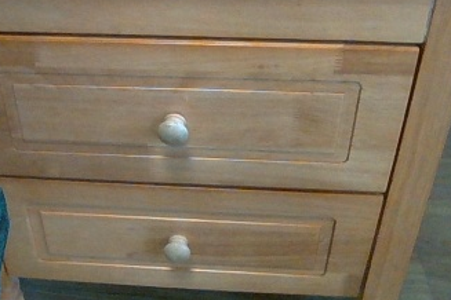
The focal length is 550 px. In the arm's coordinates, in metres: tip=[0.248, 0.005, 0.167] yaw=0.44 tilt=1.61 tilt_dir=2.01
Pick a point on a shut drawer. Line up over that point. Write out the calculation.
Shut drawer: pixel (83, 121)
Spot straight below the gripper: below the picture
Gap right in the picture ≈ -0.098 m
Gap up in the picture ≈ 0.321 m
Picture right, in the arm's axes = (cos(yaw), sin(yaw)) = (cos(0.44), sin(0.44)) = (0.905, 0.426)
Picture up, in the arm's axes = (-sin(yaw), cos(yaw)) = (-0.426, 0.905)
Move = gap right × picture right + gap up × picture up = -0.098 × (0.905, 0.426) + 0.321 × (-0.426, 0.905) = (-0.225, 0.249) m
Target = tip + move = (0.248, 0.005) + (-0.225, 0.249) = (0.023, 0.254) m
Distance to move = √((-0.225)² + 0.249²) = 0.336 m
Lined up before moving (within 0.02 m)? 0.336 ≥ 0.02, so no
